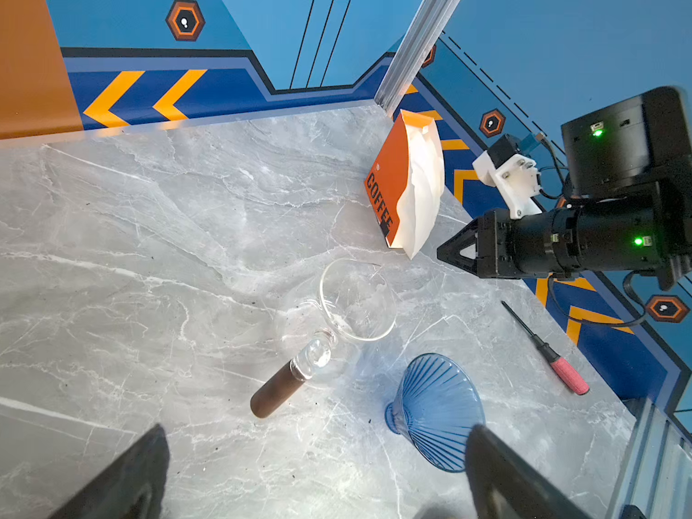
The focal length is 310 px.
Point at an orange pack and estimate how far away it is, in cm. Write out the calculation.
Position in the image: (385, 190)
Edges: (373, 164), (440, 197)
Size in pixels = √((440 - 373)² + (197 - 164)²) = 75 px
Real size ≈ 11.5 cm
Distance from the camera = focal length × real size / size in pixels = 310 × 11.5 / 75 = 47.5 cm
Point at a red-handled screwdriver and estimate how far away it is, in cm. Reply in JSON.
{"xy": [565, 374], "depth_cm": 46.4}
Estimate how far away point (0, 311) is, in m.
0.266
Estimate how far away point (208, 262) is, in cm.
35.6
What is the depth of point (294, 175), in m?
0.474
